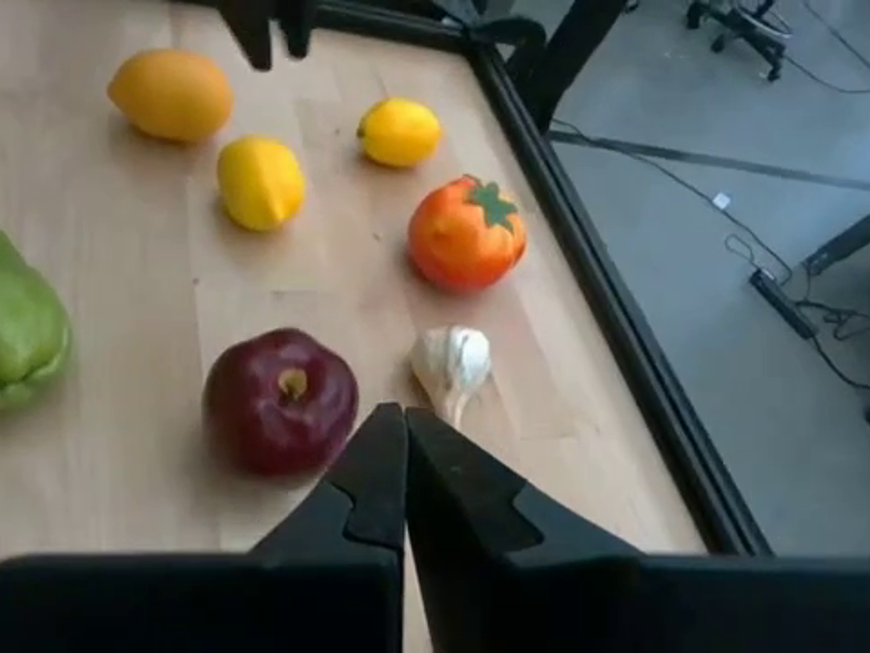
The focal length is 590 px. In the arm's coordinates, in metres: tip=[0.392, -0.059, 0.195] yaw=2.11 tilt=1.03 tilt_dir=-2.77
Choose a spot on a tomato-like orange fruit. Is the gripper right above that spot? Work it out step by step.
Tomato-like orange fruit: at (468, 233)
Where the gripper would land: (251, 630)
Offset right in the picture ≈ 0.107 m
Offset up in the picture ≈ 0.227 m
Picture right, in the arm's axes = (cos(yaw), sin(yaw)) = (cos(2.11), sin(2.11)) = (-0.513, 0.858)
Picture up, in the arm's axes = (-sin(yaw), cos(yaw)) = (-0.858, -0.513)
Move = offset right × picture right + offset up × picture up = 0.107 × (-0.513, 0.858) + 0.227 × (-0.858, -0.513) = (-0.250, -0.025) m
Goal = tip + move = (0.392, -0.059) + (-0.250, -0.025) = (0.142, -0.084) m
Distance to move = √((-0.250)² + (-0.025)²) = 0.251 m
Lined up (within 0.02 m)? 0.251 ≥ 0.02, so no
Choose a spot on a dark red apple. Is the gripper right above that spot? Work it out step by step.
Dark red apple: at (280, 383)
Where the gripper would land: (251, 630)
Offset right in the picture ≈ -0.008 m (measured in the arm's xy plane; from this camera angle, the point appears right of the landing spot)
Offset up in the picture ≈ 0.083 m
Picture right, in the arm's axes = (cos(yaw), sin(yaw)) = (cos(2.11), sin(2.11)) = (-0.513, 0.858)
Picture up, in the arm's axes = (-sin(yaw), cos(yaw)) = (-0.858, -0.513)
Move = offset right × picture right + offset up × picture up = -0.008 × (-0.513, 0.858) + 0.083 × (-0.858, -0.513) = (-0.067, -0.049) m
Goal = tip + move = (0.392, -0.059) + (-0.067, -0.049) = (0.325, -0.108) m
Distance to move = √((-0.067)² + (-0.049)²) = 0.083 m
Lined up (within 0.02 m)? 0.083 ≥ 0.02, so no
